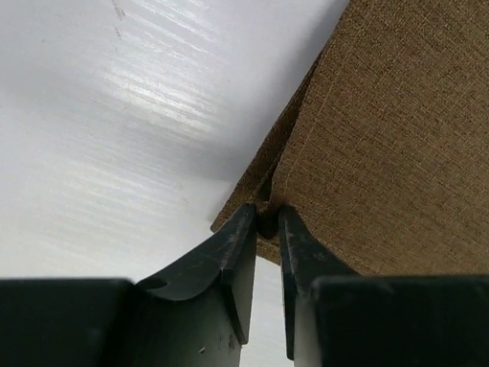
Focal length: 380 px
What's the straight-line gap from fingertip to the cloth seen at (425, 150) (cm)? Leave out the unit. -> 7.4
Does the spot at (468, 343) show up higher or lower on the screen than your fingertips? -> lower
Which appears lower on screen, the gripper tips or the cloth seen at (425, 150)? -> the gripper tips
